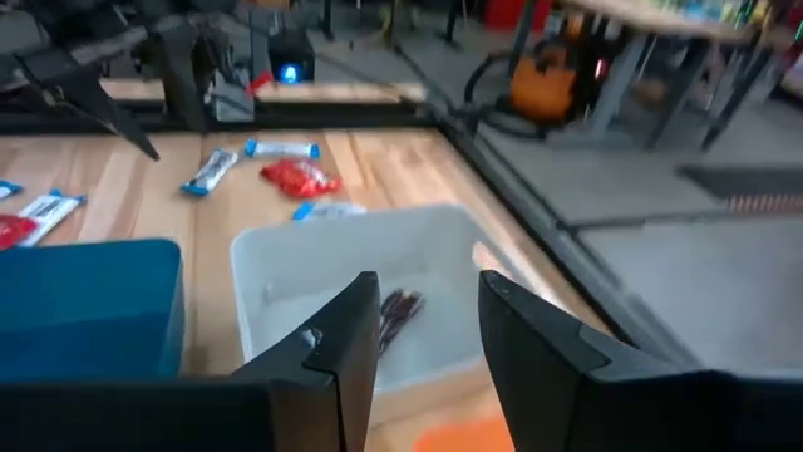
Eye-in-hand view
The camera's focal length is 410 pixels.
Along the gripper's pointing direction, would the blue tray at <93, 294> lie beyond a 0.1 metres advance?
Yes.
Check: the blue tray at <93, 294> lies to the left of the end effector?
Yes.
